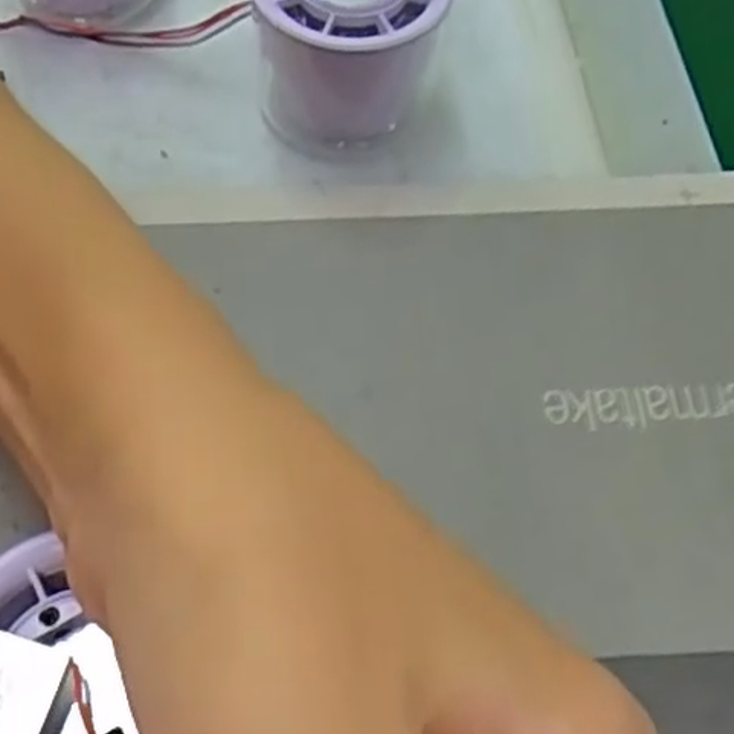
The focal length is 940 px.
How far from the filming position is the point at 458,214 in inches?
11.20

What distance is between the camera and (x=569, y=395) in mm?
259

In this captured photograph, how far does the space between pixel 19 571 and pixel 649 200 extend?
0.208 meters

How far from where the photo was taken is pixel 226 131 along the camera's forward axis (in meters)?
0.294

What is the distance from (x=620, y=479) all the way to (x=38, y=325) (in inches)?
6.32

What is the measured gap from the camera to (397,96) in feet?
0.958

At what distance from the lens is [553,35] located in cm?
33.4

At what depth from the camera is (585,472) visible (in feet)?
0.833

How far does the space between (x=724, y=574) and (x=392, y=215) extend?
0.132 meters

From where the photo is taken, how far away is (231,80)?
0.303 m

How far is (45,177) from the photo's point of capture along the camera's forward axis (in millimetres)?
169

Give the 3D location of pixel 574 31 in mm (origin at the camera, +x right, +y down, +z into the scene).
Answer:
(75, -123, 337)

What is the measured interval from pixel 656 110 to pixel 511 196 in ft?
0.235

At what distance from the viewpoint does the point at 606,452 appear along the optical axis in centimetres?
25.6

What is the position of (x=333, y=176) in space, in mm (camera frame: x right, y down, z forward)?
(-11, -61, 291)

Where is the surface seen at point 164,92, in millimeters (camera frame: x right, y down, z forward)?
(-68, -92, 303)

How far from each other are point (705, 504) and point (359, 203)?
0.418ft

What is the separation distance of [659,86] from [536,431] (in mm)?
142
